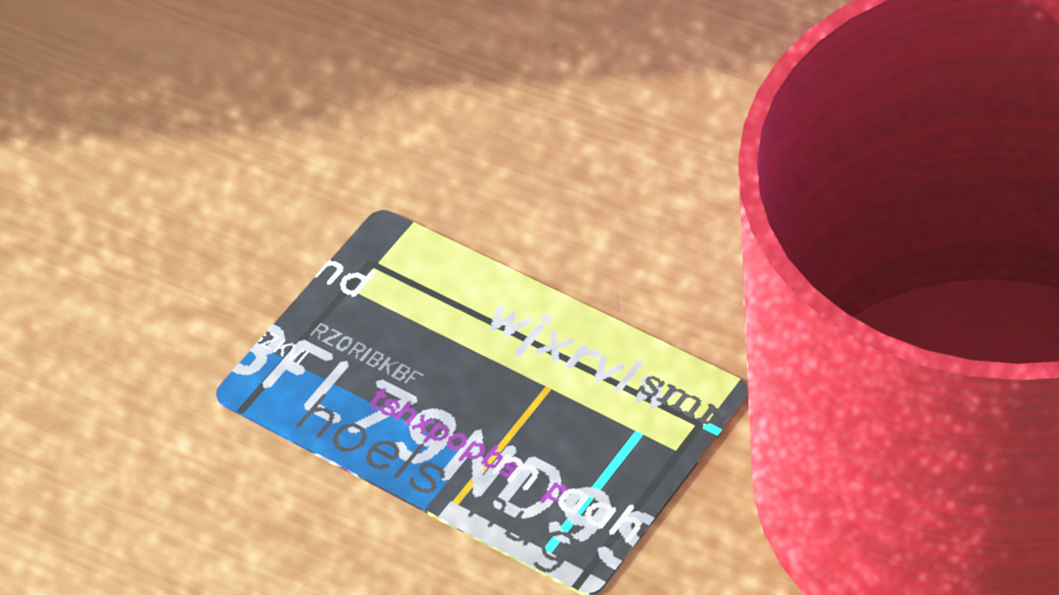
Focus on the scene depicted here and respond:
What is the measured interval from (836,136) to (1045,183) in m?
0.045

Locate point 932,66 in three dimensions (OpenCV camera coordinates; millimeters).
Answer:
(69, -39, 521)

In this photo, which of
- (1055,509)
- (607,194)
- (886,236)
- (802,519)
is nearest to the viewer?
(1055,509)

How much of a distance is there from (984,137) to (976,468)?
0.276ft

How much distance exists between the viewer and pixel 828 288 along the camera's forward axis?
0.553 metres

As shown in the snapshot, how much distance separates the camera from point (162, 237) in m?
0.596

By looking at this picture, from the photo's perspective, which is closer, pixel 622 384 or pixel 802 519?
pixel 802 519

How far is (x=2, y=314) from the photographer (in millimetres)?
588

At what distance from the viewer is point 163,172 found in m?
0.607

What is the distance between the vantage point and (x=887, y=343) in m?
0.461

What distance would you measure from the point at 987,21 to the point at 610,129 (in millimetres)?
110

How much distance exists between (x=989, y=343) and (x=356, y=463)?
0.386 ft

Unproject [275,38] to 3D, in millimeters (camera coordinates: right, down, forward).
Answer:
(-52, -53, 627)

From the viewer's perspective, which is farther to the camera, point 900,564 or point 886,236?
point 886,236

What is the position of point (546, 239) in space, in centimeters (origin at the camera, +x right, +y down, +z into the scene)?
(0.3, -1.1, 58.8)

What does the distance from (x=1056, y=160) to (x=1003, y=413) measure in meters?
0.090

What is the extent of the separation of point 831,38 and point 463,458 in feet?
0.358

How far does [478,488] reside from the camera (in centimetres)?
55.2

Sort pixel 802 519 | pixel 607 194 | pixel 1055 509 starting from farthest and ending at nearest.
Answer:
pixel 607 194, pixel 802 519, pixel 1055 509

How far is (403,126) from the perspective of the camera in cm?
60.9

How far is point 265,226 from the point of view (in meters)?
0.596

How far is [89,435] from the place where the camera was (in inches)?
22.35
